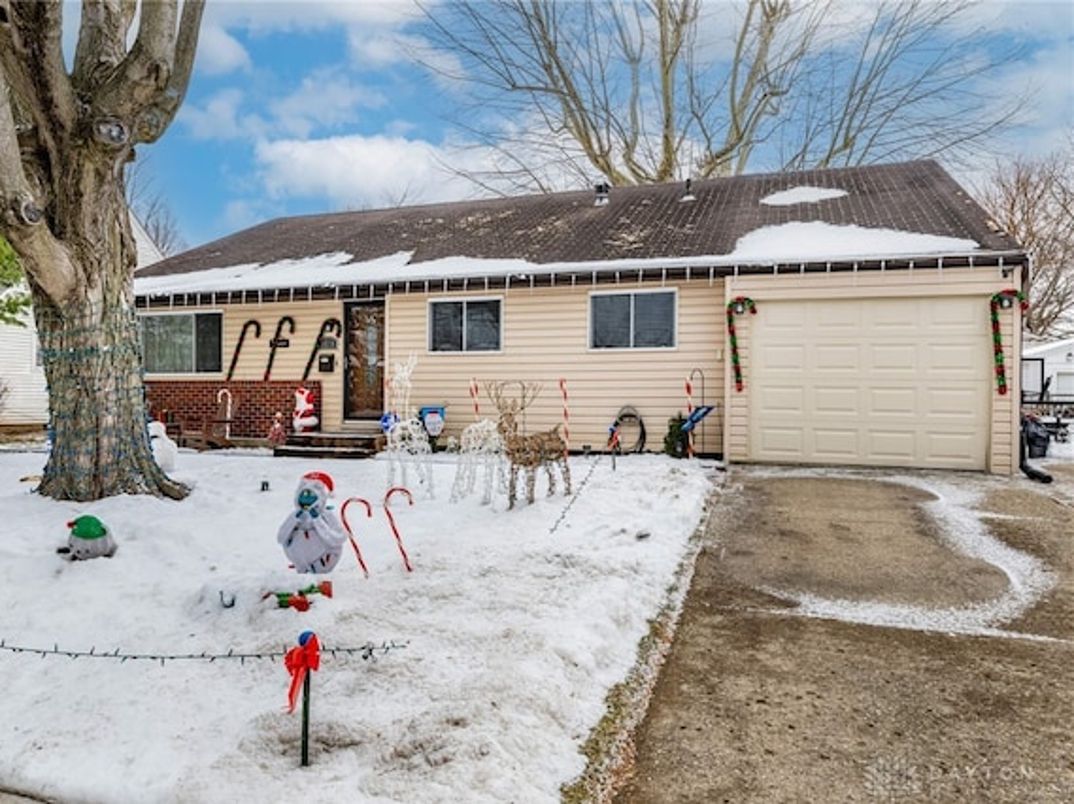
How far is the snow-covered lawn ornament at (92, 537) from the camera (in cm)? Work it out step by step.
Edge pixels: (61, 549), (117, 549)
True size ≈ 32.3 cm
Size in pixels = 117 - 61 = 56 px
Focal length ≈ 710 px
Distance = focal length * true size / size in pixels = 710 * 32.3 / 56 = 409.5 cm
